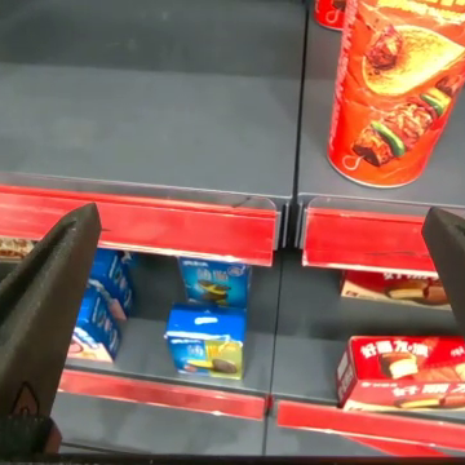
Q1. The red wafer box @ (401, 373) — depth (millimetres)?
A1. 486mm

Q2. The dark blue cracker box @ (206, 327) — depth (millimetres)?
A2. 498mm

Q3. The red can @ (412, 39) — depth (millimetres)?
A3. 197mm

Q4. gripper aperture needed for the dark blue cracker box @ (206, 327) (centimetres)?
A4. 9.2cm

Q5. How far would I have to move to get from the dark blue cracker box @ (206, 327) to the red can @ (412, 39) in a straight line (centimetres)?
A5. 38.2cm

